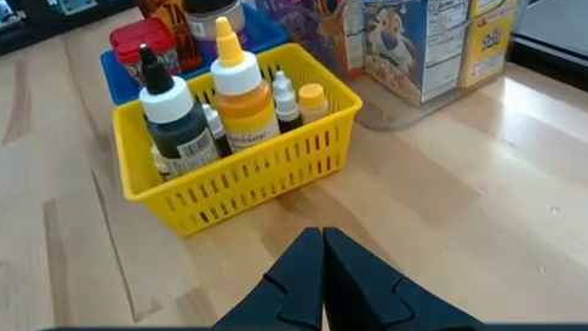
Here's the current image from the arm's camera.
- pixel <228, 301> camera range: 8.8 in
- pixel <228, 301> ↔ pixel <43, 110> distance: 13.9 in
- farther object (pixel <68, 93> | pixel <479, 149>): pixel <68, 93>
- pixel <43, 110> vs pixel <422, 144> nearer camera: pixel <422, 144>
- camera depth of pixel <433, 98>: 12.5 in
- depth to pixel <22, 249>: 11.2 in
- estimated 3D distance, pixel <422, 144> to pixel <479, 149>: 1.5 in
